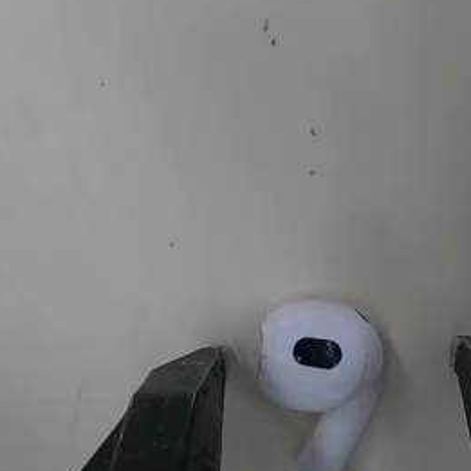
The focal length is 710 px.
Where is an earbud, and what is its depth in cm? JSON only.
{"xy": [322, 363], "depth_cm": 9.8}
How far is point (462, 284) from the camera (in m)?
0.100
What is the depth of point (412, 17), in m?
0.093
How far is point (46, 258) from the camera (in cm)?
10.3
